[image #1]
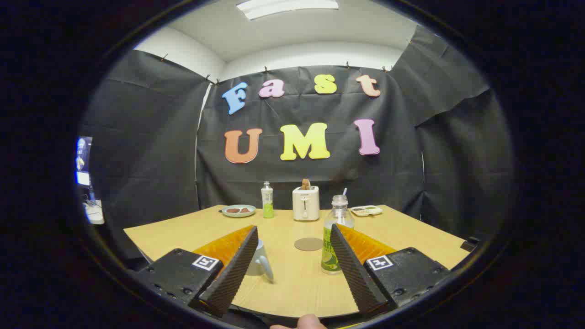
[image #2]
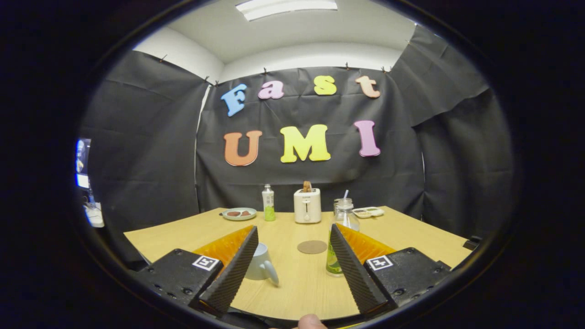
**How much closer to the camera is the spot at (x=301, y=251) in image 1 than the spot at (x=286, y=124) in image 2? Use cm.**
66.2cm

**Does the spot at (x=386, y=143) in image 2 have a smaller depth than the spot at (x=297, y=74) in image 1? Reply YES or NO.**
YES

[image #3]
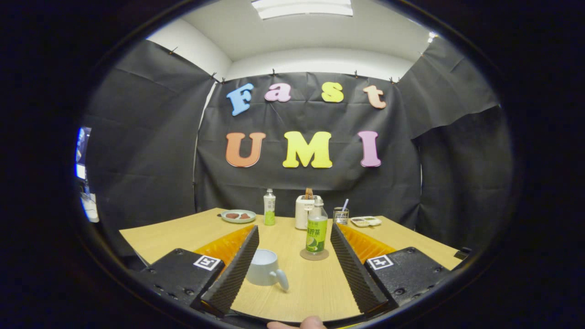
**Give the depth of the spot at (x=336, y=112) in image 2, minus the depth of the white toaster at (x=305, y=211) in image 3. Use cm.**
35.5cm

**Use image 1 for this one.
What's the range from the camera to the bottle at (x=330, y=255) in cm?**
23.2cm

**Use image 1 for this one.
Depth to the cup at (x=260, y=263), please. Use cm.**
20.6cm

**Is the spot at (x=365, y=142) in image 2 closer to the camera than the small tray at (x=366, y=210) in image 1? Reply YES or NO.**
NO

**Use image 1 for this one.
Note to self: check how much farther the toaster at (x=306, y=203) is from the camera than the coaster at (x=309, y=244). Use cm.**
23.5cm

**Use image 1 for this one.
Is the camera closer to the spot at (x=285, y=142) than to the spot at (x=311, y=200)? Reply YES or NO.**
NO

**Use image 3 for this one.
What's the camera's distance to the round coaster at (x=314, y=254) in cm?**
38.7cm

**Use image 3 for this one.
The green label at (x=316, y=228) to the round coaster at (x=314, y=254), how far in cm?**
11.8cm

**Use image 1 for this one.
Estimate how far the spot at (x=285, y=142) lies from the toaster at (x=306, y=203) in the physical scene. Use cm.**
54.7cm

